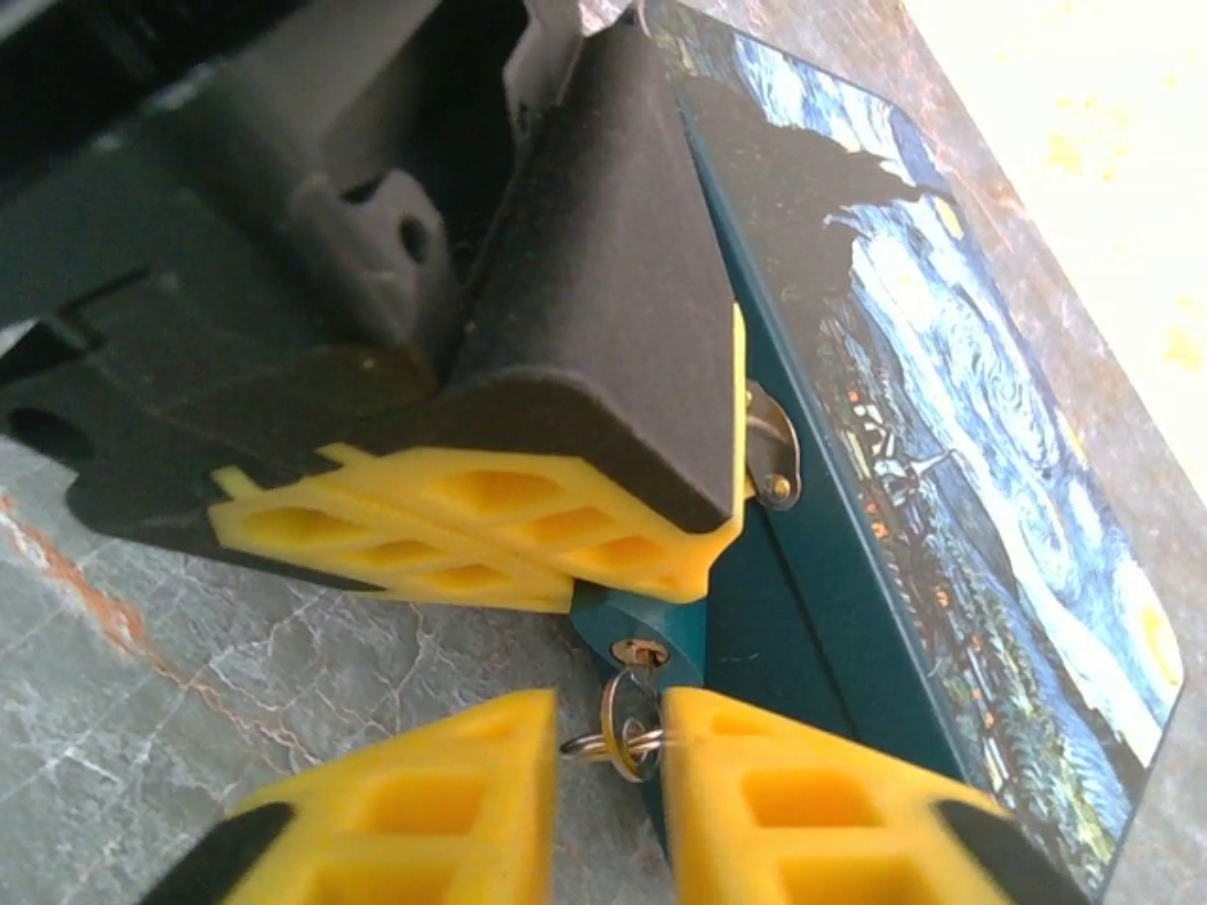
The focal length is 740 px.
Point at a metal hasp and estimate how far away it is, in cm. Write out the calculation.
Location: (774, 451)
Endpoints: (767, 393), (777, 509)
Size in the image = √((777 - 767)² + (509 - 393)²) = 116 px
Real size ≈ 2.0 cm
Depth = focal length × real size / size in the image = 740 × 2.0 / 116 = 12.8 cm
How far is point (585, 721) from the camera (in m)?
0.17
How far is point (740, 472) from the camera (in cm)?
7.7
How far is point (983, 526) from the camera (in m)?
0.15
